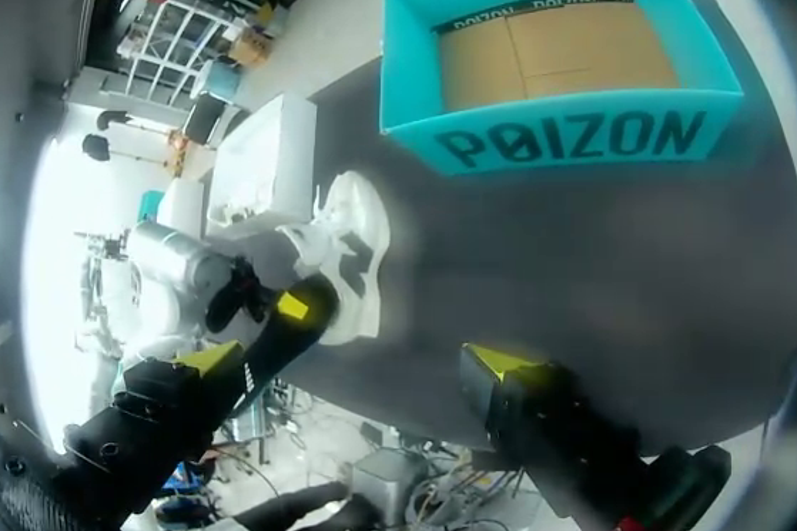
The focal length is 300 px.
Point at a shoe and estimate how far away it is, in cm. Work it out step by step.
Position in the image: (344, 244)
Opposite edges: (325, 201), (374, 336)
Size in the image = sqrt((374 - 325)^2 + (336 - 201)^2) = 144 px
Actual size ≈ 23.7 cm
Depth = focal length * actual size / size in the image = 300 * 23.7 / 144 = 49.4 cm
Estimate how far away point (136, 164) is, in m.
3.501
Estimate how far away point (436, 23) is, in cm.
41.8
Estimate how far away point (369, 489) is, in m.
0.914
